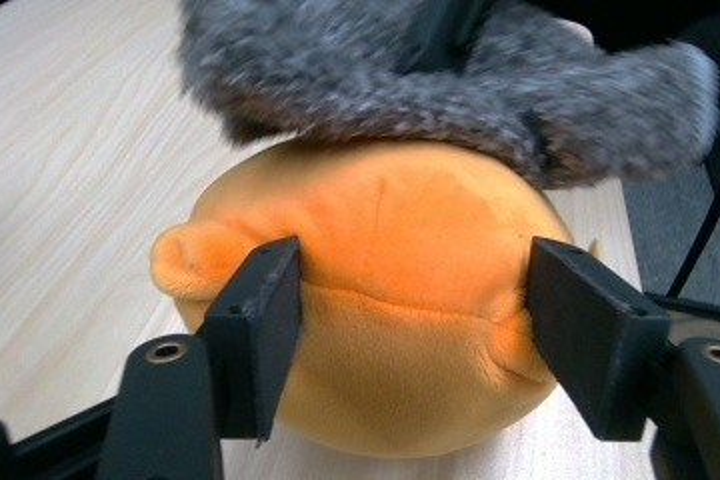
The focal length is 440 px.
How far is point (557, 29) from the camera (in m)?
0.145
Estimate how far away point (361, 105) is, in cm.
11.2
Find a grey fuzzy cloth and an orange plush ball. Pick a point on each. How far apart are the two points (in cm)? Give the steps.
Grey fuzzy cloth: pixel (587, 115), depth ≈ 12.0 cm
Orange plush ball: pixel (415, 219), depth ≈ 9.3 cm
Offset in the image plane ≈ 5.9 cm
Depth offset = 12.0 - 9.3 = 2.7 cm
Total distance = sqrt(offset in the image plane^2 + depth offset^2) = sqrt(5.9^2 + 2.7^2) = 6.5 cm
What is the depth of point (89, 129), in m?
0.309
